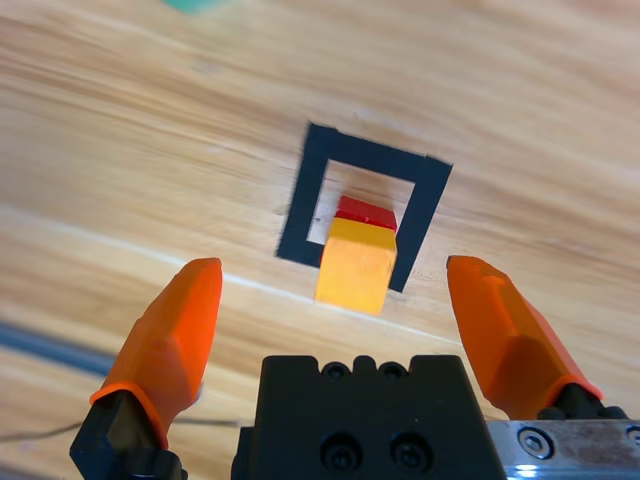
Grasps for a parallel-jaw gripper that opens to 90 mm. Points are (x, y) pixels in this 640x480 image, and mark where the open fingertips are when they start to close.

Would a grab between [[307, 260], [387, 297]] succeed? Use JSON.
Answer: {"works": true}

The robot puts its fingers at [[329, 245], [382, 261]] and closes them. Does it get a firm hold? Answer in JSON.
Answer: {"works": false, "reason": "too_narrow"}

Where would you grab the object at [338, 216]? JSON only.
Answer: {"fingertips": [[308, 240], [404, 267]]}

